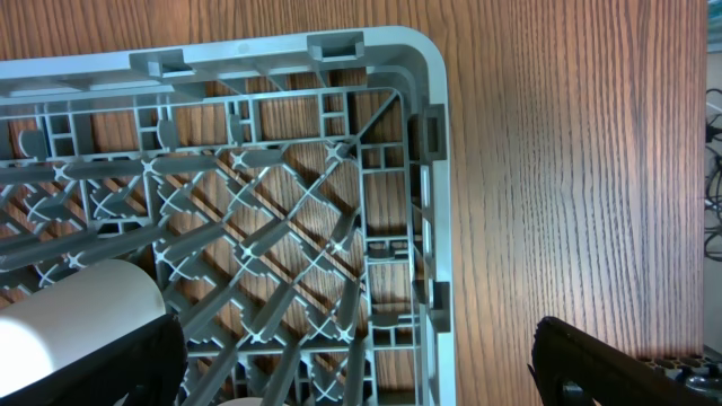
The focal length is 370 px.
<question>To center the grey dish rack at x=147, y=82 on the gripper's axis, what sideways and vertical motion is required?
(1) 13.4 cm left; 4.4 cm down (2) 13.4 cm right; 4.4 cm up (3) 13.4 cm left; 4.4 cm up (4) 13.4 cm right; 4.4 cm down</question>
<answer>3</answer>
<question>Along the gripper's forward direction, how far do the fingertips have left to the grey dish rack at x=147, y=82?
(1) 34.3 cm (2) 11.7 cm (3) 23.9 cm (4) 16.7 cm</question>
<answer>4</answer>
